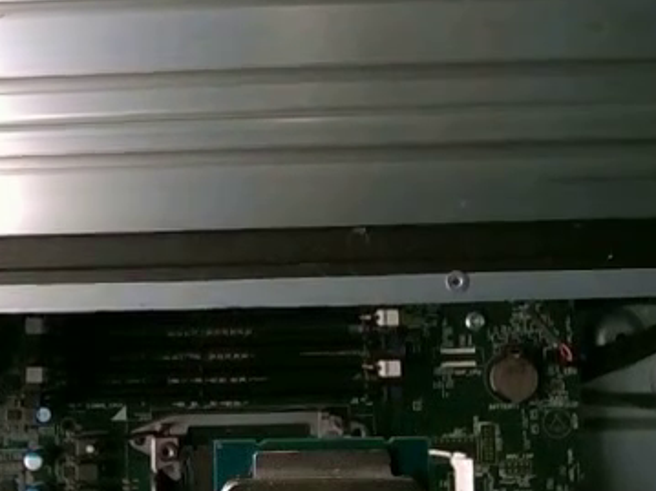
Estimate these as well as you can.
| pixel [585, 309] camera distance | 34 centimetres |
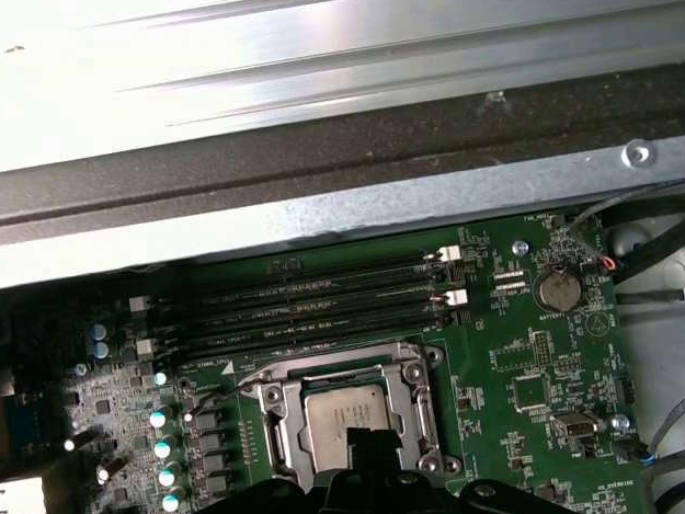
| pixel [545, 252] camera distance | 22 centimetres |
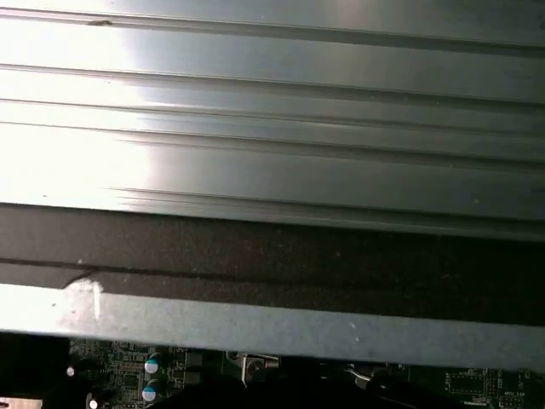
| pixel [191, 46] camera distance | 22 centimetres |
